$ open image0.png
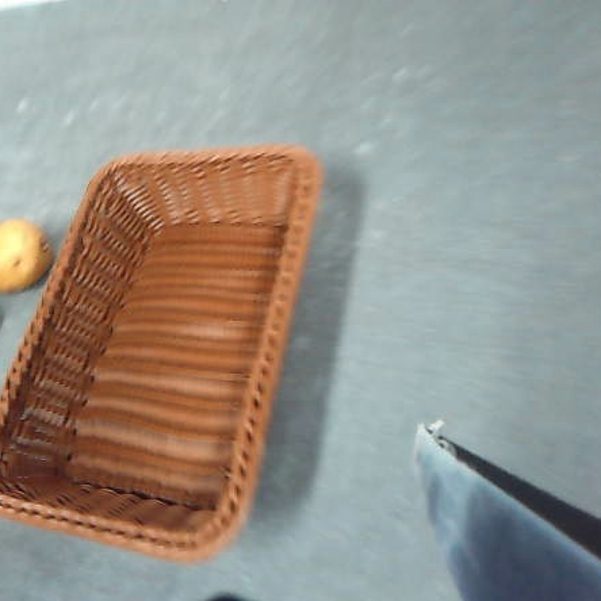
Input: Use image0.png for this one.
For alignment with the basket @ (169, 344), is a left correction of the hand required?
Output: Yep
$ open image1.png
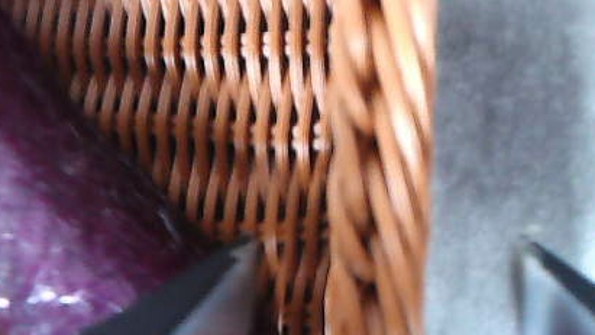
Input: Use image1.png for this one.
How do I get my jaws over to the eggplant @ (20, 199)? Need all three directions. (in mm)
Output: 68 millimetres left / 16 millimetres up / 8 millimetres back
